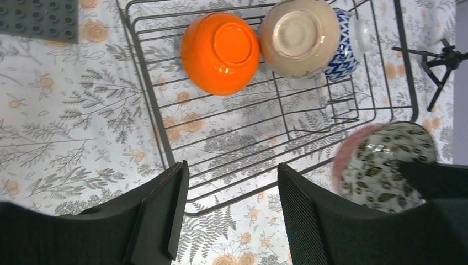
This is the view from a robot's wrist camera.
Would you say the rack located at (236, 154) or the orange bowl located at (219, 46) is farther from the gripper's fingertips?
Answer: The rack
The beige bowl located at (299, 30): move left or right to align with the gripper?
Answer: Left
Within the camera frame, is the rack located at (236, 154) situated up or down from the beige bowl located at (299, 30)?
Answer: Down
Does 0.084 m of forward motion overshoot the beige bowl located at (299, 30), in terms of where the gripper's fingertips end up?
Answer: No
